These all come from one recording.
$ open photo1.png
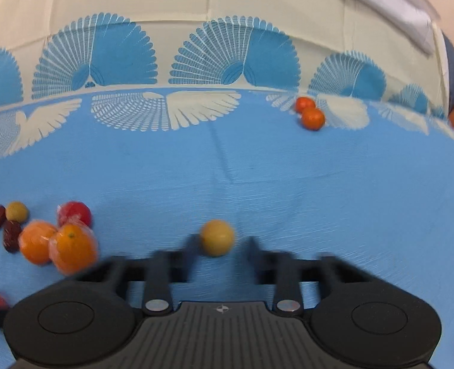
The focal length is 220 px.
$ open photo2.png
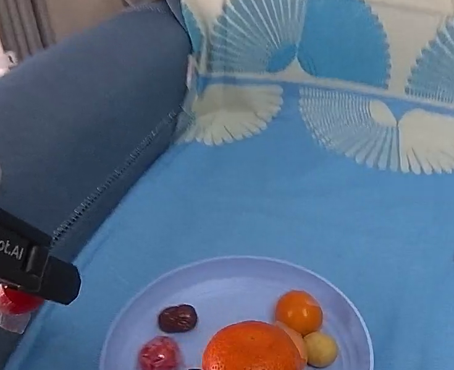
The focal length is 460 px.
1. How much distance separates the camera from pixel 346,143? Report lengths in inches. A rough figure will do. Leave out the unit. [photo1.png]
12
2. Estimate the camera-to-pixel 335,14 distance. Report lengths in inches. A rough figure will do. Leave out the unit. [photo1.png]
14
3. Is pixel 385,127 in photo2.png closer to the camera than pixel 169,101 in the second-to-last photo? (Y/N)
N
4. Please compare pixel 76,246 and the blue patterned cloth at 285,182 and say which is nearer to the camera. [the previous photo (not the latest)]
pixel 76,246
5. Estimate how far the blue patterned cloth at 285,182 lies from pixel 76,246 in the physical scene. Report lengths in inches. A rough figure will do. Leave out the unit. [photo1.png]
8
